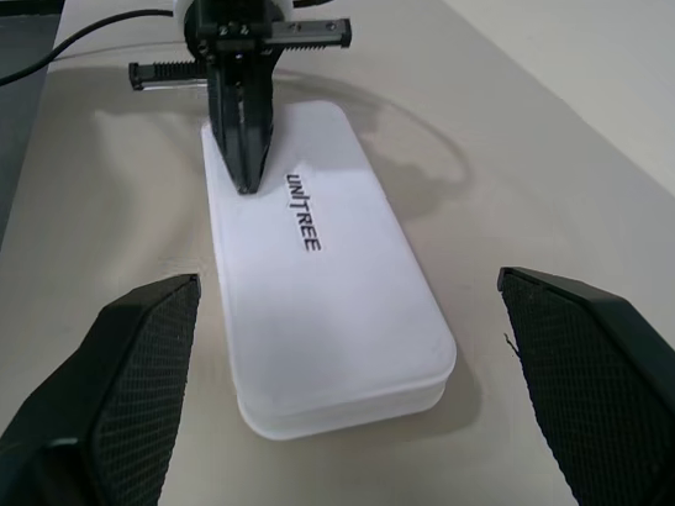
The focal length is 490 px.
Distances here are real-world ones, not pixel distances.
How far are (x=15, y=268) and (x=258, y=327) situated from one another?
15.0cm

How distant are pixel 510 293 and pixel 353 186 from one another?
0.503 feet

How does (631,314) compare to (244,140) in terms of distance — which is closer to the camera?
(631,314)

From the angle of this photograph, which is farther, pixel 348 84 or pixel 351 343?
pixel 348 84

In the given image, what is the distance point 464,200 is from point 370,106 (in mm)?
114

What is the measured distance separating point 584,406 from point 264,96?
21.1 centimetres

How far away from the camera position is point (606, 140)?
35.1 centimetres

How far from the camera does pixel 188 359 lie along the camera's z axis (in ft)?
0.299

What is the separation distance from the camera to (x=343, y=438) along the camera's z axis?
187 mm

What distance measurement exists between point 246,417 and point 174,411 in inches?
3.78

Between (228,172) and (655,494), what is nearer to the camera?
(655,494)

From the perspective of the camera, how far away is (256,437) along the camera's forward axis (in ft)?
0.607

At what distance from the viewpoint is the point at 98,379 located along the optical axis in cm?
6.0

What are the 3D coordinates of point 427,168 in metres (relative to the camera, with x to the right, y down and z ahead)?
(0.056, -0.053, 0.309)

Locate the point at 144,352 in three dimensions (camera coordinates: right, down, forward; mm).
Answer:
(-28, 14, 68)

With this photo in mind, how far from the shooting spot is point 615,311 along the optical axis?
0.074 metres

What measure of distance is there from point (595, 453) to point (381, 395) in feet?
0.353

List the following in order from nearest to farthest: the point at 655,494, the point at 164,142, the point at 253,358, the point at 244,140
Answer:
the point at 655,494 → the point at 253,358 → the point at 244,140 → the point at 164,142

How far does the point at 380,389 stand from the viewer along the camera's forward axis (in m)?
0.174

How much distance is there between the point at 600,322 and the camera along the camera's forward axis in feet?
0.236

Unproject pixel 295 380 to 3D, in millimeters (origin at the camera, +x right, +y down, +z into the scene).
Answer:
(-15, 46, 174)

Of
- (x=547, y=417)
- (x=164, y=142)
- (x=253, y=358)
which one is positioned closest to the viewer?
(x=547, y=417)

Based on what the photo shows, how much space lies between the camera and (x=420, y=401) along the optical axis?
0.188 metres
